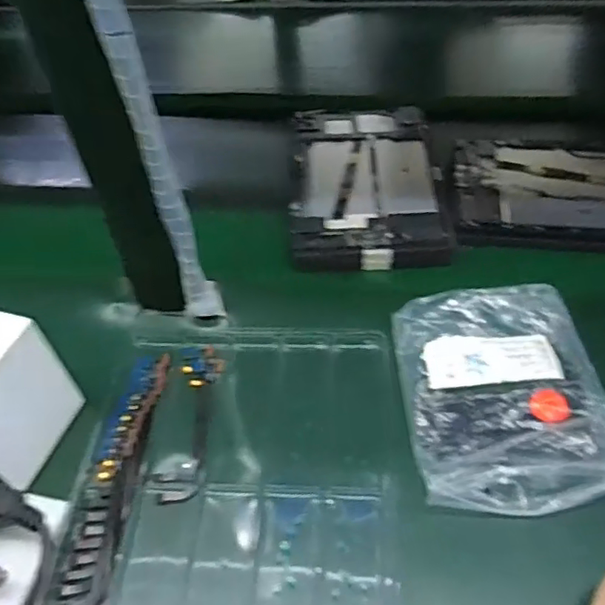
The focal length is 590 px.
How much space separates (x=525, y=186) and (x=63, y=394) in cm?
46.1

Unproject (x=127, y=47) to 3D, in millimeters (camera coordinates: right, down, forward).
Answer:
(-102, -149, 340)

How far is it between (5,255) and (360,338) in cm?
37.9

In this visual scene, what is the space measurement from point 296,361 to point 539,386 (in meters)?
0.187

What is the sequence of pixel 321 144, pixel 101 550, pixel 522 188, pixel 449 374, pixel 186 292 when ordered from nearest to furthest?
pixel 101 550 → pixel 449 374 → pixel 186 292 → pixel 522 188 → pixel 321 144

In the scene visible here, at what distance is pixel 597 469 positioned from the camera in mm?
379

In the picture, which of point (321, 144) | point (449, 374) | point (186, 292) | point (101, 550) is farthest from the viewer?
point (321, 144)

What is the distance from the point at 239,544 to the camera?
15.35 inches

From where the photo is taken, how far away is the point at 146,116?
0.376 m

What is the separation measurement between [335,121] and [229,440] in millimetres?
418

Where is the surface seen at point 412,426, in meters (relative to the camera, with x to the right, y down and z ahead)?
(0.081, 0.090, 0.428)

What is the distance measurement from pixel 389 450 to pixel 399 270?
0.182m

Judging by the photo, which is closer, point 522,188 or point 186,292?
point 186,292

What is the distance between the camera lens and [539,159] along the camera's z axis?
603mm

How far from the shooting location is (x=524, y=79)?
1267 millimetres

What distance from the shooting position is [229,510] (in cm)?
40.3

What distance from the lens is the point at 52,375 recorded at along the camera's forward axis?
16.85 inches

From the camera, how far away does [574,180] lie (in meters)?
0.580

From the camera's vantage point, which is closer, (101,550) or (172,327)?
(101,550)

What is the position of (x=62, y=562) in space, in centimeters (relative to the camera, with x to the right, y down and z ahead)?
(-15.2, 16.4, 39.0)

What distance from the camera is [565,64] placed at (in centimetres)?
118.0

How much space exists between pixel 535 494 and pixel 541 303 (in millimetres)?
160

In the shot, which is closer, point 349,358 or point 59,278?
point 349,358
